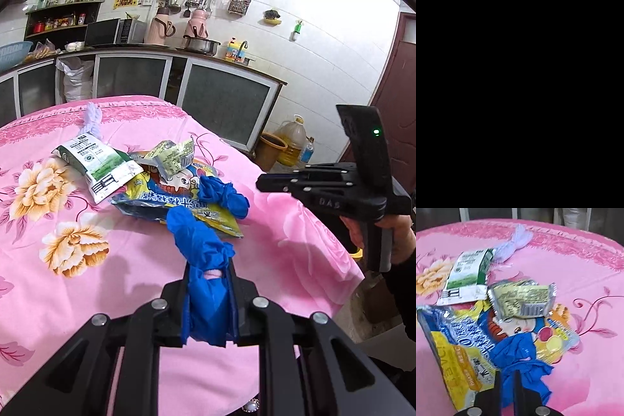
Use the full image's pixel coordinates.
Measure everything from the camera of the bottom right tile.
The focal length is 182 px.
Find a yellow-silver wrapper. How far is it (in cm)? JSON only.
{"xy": [521, 300], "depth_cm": 23.0}
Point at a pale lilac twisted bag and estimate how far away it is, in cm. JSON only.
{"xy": [512, 244], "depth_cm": 39.8}
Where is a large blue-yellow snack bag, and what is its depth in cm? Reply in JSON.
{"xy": [459, 356], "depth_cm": 19.8}
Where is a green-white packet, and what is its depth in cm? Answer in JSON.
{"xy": [468, 276], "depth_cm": 28.8}
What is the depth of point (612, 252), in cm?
43.8
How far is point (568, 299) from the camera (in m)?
0.29
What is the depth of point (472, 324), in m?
0.25
